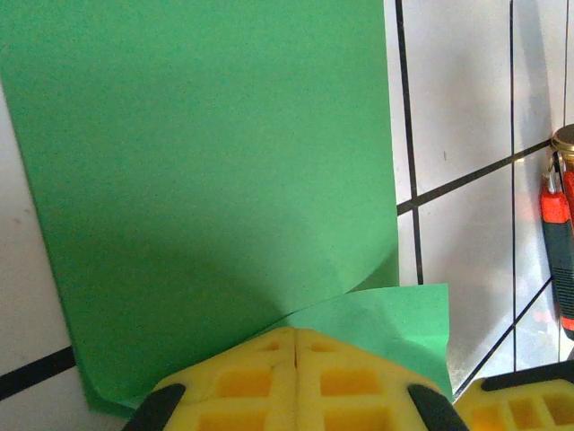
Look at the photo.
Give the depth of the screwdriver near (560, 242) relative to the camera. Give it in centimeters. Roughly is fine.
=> The depth is 23 centimeters.
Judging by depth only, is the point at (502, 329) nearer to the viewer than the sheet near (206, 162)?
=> no
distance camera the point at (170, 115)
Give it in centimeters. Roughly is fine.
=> Somewhere near 7 centimeters.
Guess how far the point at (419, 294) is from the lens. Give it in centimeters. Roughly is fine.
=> About 11 centimeters from the camera.
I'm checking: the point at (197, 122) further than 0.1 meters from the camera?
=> no
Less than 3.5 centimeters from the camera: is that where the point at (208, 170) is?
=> no
